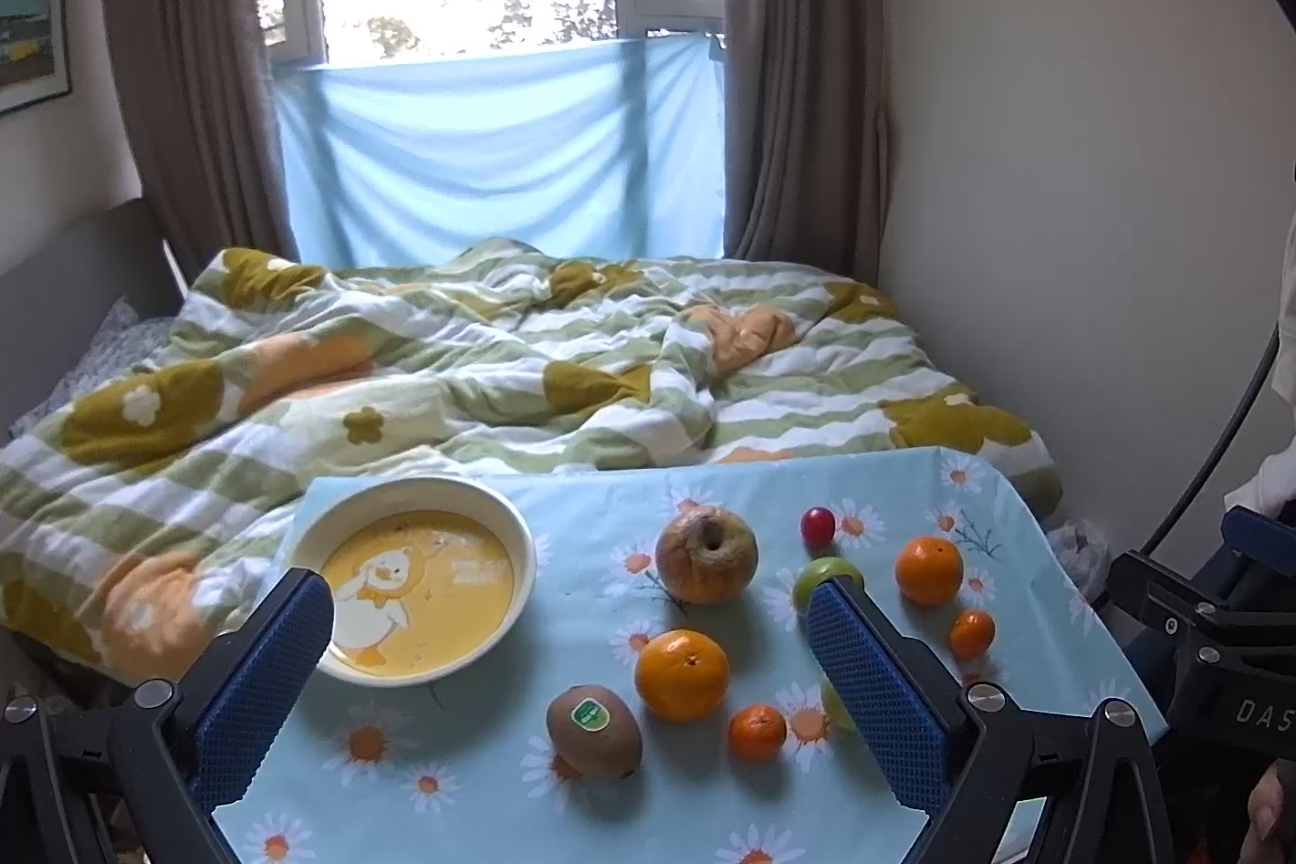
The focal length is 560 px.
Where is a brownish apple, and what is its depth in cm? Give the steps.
Position in the image: (705, 554)
Edges: (706, 505), (706, 604)
Apparent size = 604 - 505 = 99 px
Actual size ≈ 6.9 cm
Depth = focal length * actual size / apparent size = 560 * 6.9 / 99 = 39.0 cm
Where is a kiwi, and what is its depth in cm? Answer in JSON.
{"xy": [589, 723], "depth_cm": 28.6}
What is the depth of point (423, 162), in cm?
148.2
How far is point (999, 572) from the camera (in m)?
0.37
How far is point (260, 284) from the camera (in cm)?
103.7
